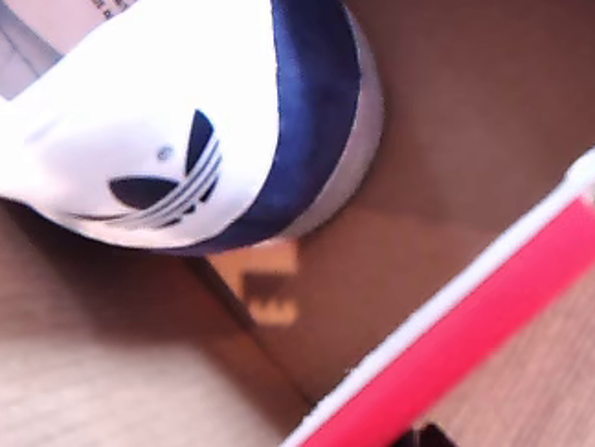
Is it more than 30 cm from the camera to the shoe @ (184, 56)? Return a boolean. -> False
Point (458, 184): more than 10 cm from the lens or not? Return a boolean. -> True
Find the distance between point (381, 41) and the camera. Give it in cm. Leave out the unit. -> 20.0
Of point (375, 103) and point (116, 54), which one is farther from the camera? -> point (375, 103)
